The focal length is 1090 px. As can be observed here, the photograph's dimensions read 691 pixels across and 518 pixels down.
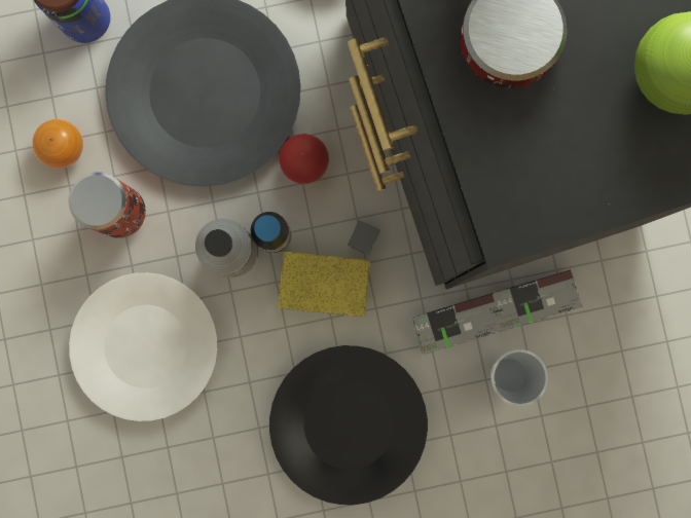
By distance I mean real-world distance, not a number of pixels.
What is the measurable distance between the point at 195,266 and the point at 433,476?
0.39 metres

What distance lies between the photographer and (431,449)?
1332 millimetres

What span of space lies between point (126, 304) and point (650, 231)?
2.148 feet

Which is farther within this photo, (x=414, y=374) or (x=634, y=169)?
(x=414, y=374)

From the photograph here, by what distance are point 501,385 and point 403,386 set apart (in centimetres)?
12.1

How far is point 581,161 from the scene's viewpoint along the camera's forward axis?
911 mm

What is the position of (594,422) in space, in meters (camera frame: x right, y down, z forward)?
(0.306, 0.202, 1.332)

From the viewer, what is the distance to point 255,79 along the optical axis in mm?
1361

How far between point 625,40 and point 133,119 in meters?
0.66

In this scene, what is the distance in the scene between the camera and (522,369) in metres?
1.33

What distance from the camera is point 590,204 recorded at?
0.91 m

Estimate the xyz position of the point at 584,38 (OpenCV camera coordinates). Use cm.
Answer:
(20.2, -18.7, 91.7)

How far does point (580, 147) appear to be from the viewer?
0.91 meters

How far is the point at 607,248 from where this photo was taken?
1346 mm

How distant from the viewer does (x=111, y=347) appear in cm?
134.1

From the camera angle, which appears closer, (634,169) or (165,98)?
(634,169)
